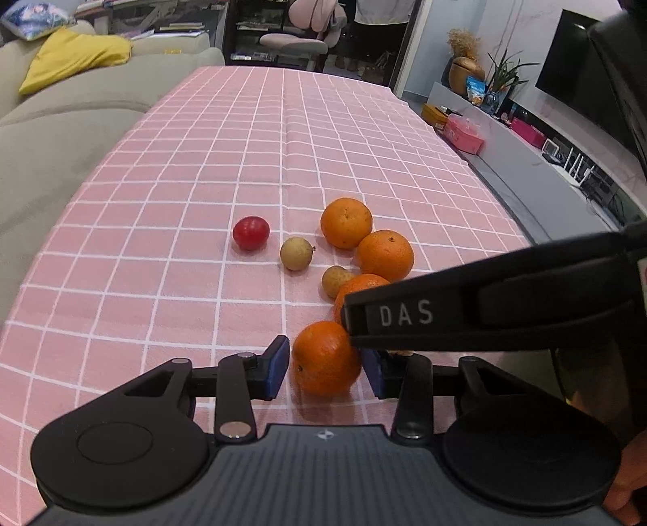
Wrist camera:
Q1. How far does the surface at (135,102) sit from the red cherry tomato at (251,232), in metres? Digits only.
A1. 0.561

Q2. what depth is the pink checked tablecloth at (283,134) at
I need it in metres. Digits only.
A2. 0.422

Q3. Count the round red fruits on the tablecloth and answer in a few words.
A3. Just one

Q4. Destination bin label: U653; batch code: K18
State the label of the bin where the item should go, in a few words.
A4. U653

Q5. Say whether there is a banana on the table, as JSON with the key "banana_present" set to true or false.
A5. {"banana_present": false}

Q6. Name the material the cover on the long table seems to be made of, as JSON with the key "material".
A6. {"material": "fabric"}

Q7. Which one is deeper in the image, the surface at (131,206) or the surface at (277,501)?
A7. surface at (131,206)

